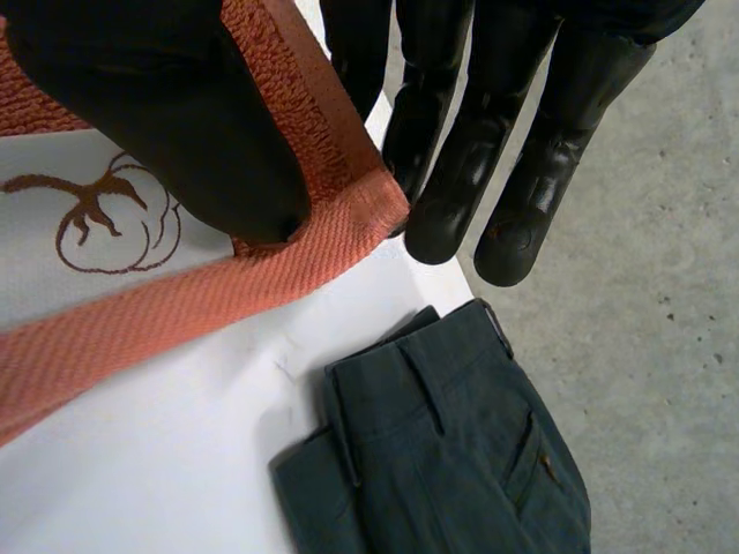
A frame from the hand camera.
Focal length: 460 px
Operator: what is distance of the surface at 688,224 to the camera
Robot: approximately 48.9 cm
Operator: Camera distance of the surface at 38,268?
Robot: approximately 14.4 cm
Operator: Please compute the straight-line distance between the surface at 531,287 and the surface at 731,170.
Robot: approximately 23.5 cm
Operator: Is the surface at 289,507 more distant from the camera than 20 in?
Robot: nope
